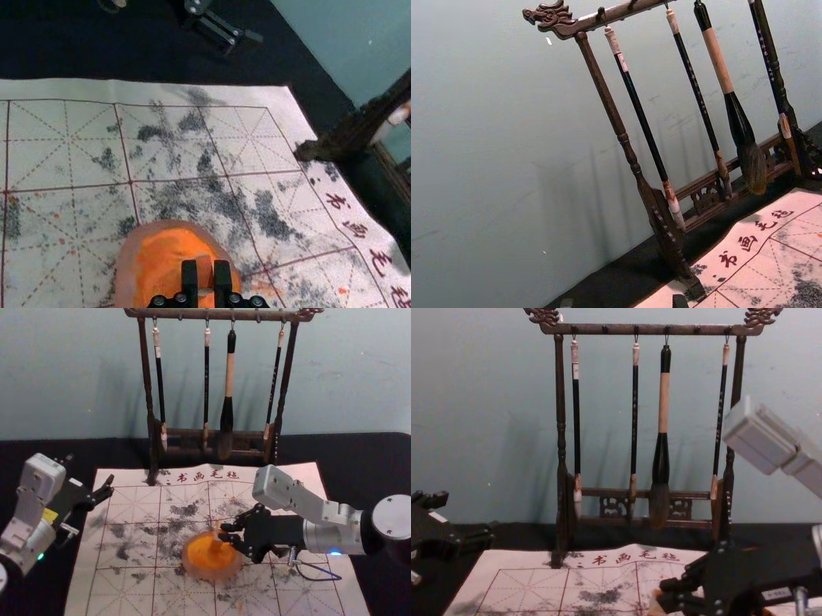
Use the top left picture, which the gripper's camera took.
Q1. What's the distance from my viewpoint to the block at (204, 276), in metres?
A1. about 0.152 metres

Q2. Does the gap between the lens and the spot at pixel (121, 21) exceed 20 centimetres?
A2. yes

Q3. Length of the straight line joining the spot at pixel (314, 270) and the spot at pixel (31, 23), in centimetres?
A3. about 40.9 centimetres

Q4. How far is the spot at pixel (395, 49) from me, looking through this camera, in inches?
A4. about 17.5 inches

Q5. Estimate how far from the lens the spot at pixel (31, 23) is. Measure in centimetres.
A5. about 37.9 centimetres

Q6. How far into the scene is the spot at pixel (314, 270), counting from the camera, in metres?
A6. about 0.281 metres

